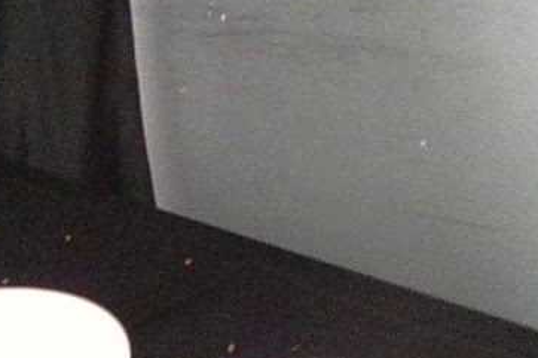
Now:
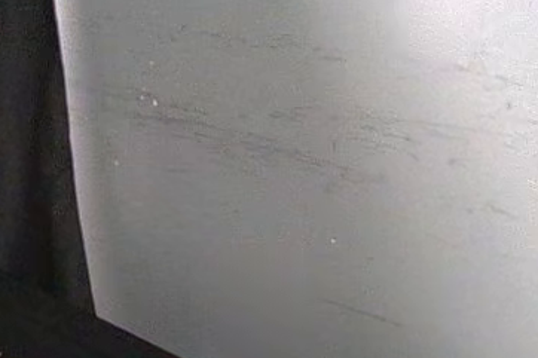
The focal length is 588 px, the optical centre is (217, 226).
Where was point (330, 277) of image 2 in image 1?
[421, 184]
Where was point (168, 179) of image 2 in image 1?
[239, 99]
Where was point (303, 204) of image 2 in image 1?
[389, 105]
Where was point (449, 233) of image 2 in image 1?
out of view
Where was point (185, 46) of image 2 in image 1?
out of view
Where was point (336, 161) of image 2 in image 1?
[426, 49]
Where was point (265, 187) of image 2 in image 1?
[345, 93]
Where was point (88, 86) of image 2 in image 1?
[153, 12]
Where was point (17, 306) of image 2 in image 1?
[85, 205]
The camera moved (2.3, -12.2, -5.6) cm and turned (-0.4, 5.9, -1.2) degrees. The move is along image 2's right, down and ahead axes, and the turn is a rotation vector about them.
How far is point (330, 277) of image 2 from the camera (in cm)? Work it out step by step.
Same point in image 1: (421, 184)
Lens distortion: small
With the camera's turn undone = (421, 184) rotated by (0.4, -5.9, 1.2) degrees = (356, 185)
Shift in y = 185 - 277 = -92 px
Pixels from centre = 185 - 226 = -41 px
Depth = (focal length · move down - pixels from centre · move ahead) / shift = (588 · (-12.2) - (-41) · (-5.6)) / (-92) = (-7173.6 - 229.6) / (-92) = -7403.2 / (-92) = 80.5 cm
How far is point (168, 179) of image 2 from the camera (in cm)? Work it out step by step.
Same point in image 1: (239, 99)
Lens distortion: small
With the camera's turn undone = (239, 99) rotated by (0.4, -5.9, 1.2) degrees = (181, 94)
Shift in y = 94 - 179 = -85 px
Pixels from centre = 94 - 226 = -132 px
Depth = (focal length · move down - pixels from centre · move ahead) / shift = (588 · (-12.2) - (-132) · (-5.6)) / (-85) = (-7173.6 - 739.2) / (-85) = -7912.8 / (-85) = 93.1 cm
